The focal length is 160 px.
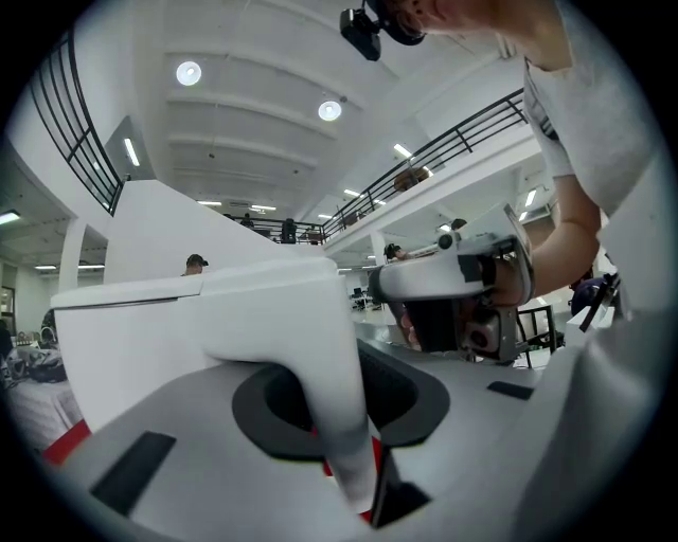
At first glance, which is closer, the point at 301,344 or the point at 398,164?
the point at 301,344

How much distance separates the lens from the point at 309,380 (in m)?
0.069

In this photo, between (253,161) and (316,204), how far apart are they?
2.230 metres

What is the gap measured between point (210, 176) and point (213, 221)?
2738mm

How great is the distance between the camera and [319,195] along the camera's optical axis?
4638 mm

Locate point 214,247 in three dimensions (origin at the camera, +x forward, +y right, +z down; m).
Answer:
(2.023, -1.853, -0.328)

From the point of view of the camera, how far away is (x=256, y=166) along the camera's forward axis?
364.4 centimetres

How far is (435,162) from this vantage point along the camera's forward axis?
96.04 inches

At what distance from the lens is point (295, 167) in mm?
3997

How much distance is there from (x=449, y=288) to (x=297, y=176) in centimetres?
523.7

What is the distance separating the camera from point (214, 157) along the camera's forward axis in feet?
9.515

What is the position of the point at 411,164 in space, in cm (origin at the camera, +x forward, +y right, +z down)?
(268.1, 144.4, -208.2)

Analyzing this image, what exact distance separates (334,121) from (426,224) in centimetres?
329.9

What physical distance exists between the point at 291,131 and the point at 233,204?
299.4cm

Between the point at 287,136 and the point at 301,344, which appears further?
the point at 287,136

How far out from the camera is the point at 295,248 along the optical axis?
3923 mm

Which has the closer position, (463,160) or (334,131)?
(463,160)

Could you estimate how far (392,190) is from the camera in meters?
3.221

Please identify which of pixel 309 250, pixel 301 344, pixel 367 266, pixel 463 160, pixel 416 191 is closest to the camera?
pixel 301 344

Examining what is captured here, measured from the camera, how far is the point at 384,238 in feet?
11.358

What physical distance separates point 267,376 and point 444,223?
14.707 ft

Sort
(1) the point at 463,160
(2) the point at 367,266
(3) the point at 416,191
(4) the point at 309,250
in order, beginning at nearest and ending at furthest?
(1) the point at 463,160, (3) the point at 416,191, (4) the point at 309,250, (2) the point at 367,266

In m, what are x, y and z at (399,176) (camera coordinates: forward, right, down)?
(2.936, 1.272, -1.940)
